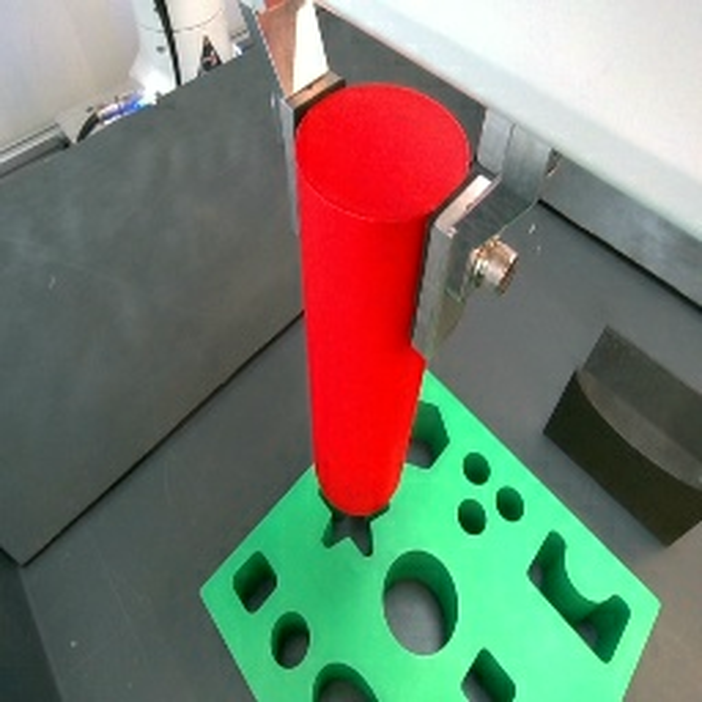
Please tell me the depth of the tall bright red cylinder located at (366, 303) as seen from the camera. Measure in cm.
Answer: roughly 13 cm
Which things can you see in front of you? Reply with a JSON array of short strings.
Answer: ["red cylinder", "metal gripper fingers", "green board with shaped holes", "dark block with a curved face", "dark grey panel", "white robot part"]
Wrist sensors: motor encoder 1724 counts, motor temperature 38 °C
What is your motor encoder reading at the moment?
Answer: 1724 counts
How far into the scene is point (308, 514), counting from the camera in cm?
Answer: roughly 33 cm
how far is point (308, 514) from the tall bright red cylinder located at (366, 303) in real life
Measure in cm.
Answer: roughly 23 cm
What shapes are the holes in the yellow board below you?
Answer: The board is green; its holes include circles, a star and rounded rectangles.
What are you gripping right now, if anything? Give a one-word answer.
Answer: Cylinder
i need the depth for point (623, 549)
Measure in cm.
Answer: roughly 36 cm
